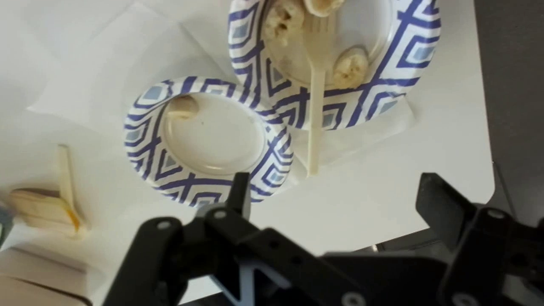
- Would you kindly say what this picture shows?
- It shows two patterned plates or bowls with pieces of food on a white table, seen from above with a black gripper in the foreground.
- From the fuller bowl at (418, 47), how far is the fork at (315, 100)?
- Around 3.3 inches
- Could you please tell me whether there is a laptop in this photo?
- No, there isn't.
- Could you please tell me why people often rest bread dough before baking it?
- Resting lets the yeast make gas, so the dough rises and the bread turns out lighter.
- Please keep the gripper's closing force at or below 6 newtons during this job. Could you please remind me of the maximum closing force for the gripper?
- 6 newtons
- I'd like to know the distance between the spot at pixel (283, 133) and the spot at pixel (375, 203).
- Around 7.0 inches
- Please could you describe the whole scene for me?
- Two blue-and-white patterned plates or bowls sit on a white table, the one at the top holding several pale food pieces and a light-coloured fork, and the other holding a single piece. Some pale tan items lie at the left edge, and a dark grey floor shows at the right. Black gripper parts reach in from the bottom.
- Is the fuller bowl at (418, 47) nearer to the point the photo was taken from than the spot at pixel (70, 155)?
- Yes
